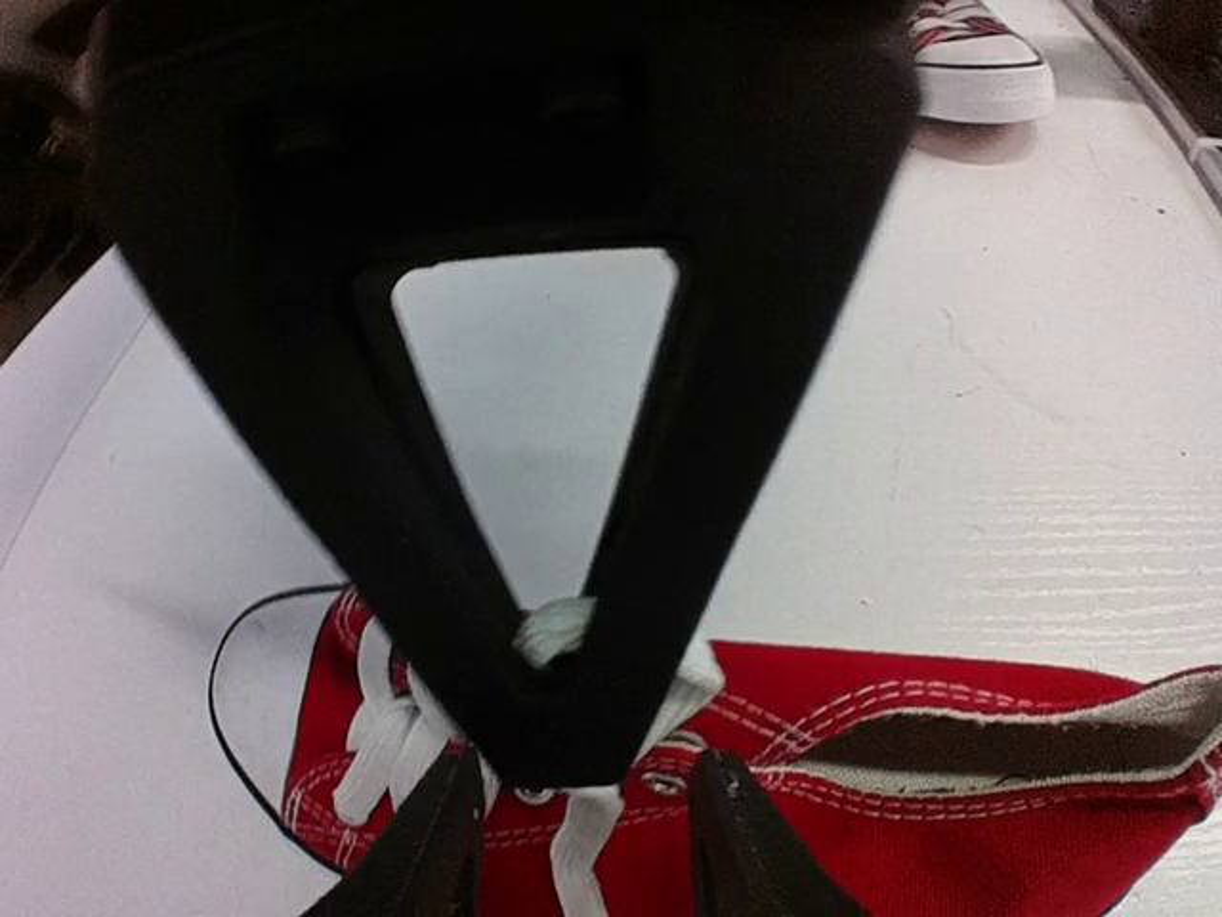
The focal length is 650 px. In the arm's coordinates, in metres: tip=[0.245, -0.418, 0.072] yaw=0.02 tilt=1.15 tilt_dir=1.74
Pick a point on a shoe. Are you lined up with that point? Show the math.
Shoe: pixel (982, 71)
Going straight down, the gripper lands at: (596, 775)
Gap right in the picture ≈ 0.172 m
Gap up in the picture ≈ 0.243 m
Picture right, in the arm's axes = (cos(yaw), sin(yaw)) = (cos(0.02), sin(0.02)) = (1.000, 0.020)
Picture up, in the arm's axes = (-sin(yaw), cos(yaw)) = (-0.020, 1.000)
Move = gap right × picture right + gap up × picture up = 0.172 × (1.000, 0.020) + 0.243 × (-0.020, 1.000) = (0.167, 0.246) m
Target = tip + move = (0.245, -0.418) + (0.167, 0.246) = (0.412, -0.172) m
Distance to move = √(0.167² + 0.246²) = 0.297 m
Lined up (within 0.02 m)? 0.297 ≥ 0.02, so no
